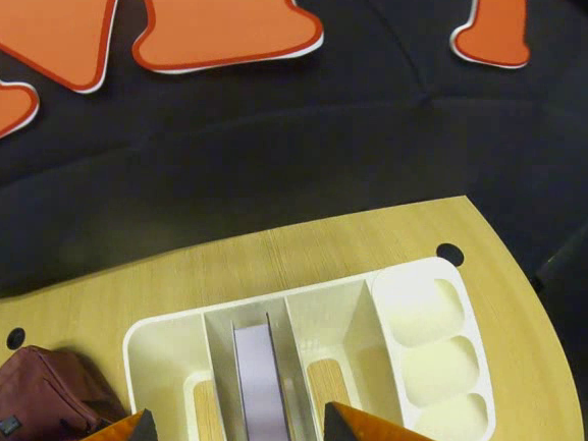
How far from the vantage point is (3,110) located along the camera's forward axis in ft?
0.63

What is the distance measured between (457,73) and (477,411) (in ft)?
1.34

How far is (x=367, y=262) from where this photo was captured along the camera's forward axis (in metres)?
0.55

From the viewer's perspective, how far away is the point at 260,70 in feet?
0.88

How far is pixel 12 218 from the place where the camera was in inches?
12.10

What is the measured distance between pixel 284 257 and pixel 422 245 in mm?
257

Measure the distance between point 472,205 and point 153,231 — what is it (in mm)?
646

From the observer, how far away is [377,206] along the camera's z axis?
1.925 ft

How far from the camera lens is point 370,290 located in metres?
0.31

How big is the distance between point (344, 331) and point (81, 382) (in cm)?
36.2

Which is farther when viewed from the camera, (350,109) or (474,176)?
(474,176)

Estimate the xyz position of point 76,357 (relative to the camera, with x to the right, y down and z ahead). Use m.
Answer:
(-0.317, 0.223, 0.364)

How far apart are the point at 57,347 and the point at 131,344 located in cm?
30.5

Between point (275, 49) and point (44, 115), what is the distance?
0.21 m

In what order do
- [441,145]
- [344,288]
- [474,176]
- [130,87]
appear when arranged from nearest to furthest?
[130,87], [344,288], [441,145], [474,176]

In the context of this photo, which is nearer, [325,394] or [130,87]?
[130,87]

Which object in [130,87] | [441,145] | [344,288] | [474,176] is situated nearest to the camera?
[130,87]

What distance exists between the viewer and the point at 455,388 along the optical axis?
0.819ft

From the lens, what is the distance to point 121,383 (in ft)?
1.24

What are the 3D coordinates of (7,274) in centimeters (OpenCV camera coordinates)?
(-47.5, 8.0, 38.8)

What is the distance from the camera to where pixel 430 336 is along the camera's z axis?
282mm

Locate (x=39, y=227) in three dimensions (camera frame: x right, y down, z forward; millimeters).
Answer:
(-335, -6, 343)
